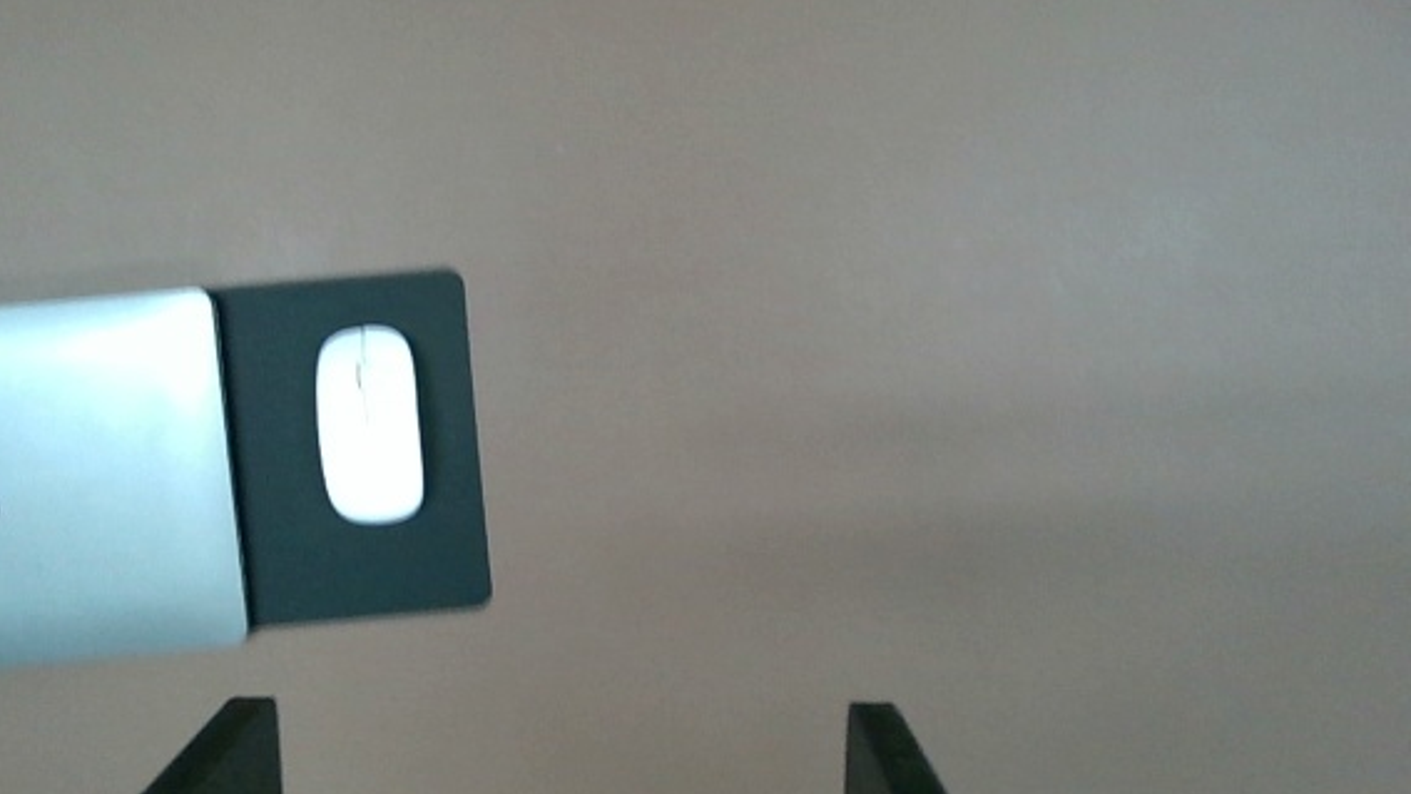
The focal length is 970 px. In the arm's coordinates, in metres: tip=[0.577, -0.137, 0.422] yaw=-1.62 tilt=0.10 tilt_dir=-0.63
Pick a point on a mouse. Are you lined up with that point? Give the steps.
Mouse: pixel (369, 419)
Spot straight below the gripper: (570, 485)
Error right in the picture ~ -0.119 m
Error up in the picture ~ 0.043 m
Picture right, in the arm's axes = (cos(yaw), sin(yaw)) = (cos(-1.62), sin(-1.62)) = (-0.049, -0.999)
Picture up, in the arm's axes = (-sin(yaw), cos(yaw)) = (0.999, -0.049)
Move = error right * picture right + error up * picture up = -0.119 * (-0.049, -0.999) + 0.043 * (0.999, -0.049) = (0.049, 0.117) m
New position = tip + move = (0.577, -0.137) + (0.049, 0.117) = (0.626, -0.020) m
Distance to move = sqrt(0.049**2 + 0.117**2) = 0.127 m
Lined up (within 0.02 m)? 0.127 >= 0.02, so no
